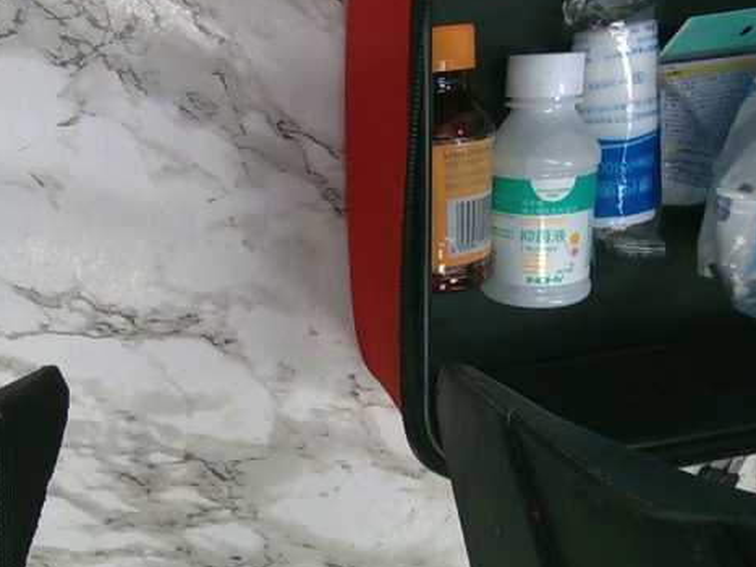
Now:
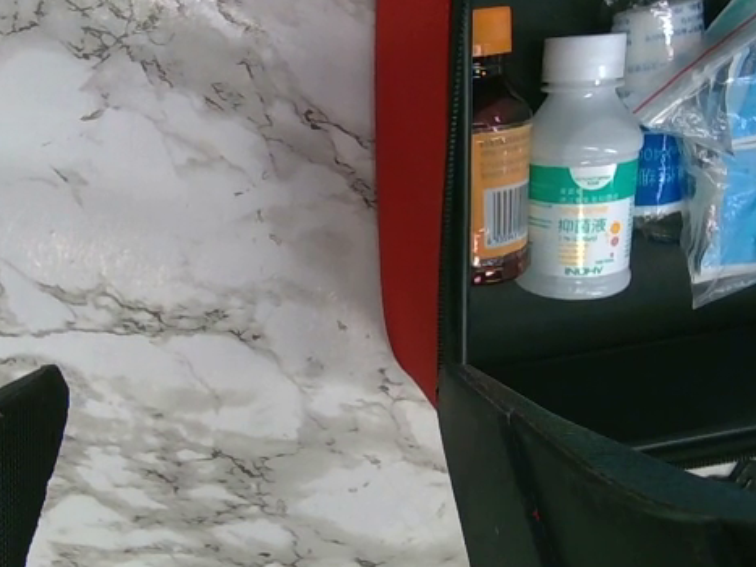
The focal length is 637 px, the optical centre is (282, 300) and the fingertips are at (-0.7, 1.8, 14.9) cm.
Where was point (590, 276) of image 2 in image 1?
[550, 285]
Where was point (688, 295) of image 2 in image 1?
[649, 306]
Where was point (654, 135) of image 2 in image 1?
[613, 149]
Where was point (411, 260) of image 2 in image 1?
[376, 267]
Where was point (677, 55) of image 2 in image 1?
[633, 73]
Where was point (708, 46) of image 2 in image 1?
[663, 65]
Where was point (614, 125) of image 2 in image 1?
[573, 139]
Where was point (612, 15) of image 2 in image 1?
[573, 34]
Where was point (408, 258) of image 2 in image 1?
[374, 265]
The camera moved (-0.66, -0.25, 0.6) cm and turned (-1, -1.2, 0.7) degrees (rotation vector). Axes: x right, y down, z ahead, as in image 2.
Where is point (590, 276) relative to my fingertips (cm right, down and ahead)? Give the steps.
Match in image 1: (550, 285)
Lens distortion: small
Corrected for the turn = (550, 285) rotated by (1, 1.2, -0.7) degrees = (566, 270)
Disparity in x = 566 - 590 = -24 px
Pixels from centre = 566 - 282 = 284 px
Depth = (focal length × move right - pixels from centre × move ahead) / disparity = (637 × (-0.66) - 284 × 0.6) / (-24) = (-420.42 - 170.4) / (-24) = -590.82 / (-24) = 24.6 cm
Right of the camera = (x - centre x) × depth / focal length = (590 - 282) × 24.6 / 637 = 11.9 cm
Down from the camera = (y - centre y) × depth / focal length = (276 - 300) × 24.6 / 637 = -0.9 cm
Offset = (right, down, depth) - fingertips = (11.9, -0.9, 24.6) - (-0.7, 1.8, 14.9) = (12.6, -2.7, 9.7) cm
Between the fingers? no
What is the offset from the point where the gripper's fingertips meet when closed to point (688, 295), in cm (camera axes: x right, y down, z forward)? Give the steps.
Match in image 1: (649, 306)
Lens distortion: small
Corrected for the turn = (649, 306) rotated by (1, 1.2, -0.7) degrees = (667, 290)
Disparity in x = 667 - 688 = -21 px
Pixels from centre = 667 - 282 = 385 px
Depth = (focal length × move right - pixels from centre × move ahead) / disparity = (637 × (-0.66) - 385 × 0.6) / (-21) = (-420.42 - 231) / (-21) = -651.42 / (-21) = 31.0 cm
Right of the camera ≈ 20.0 cm
Down from the camera ≈ -0.2 cm
Offset = (right, down, depth) - fingertips = (20.0, -0.2, 31.0) - (-0.7, 1.8, 14.9) = (20.7, -2.0, 16.1) cm
Between the fingers? no
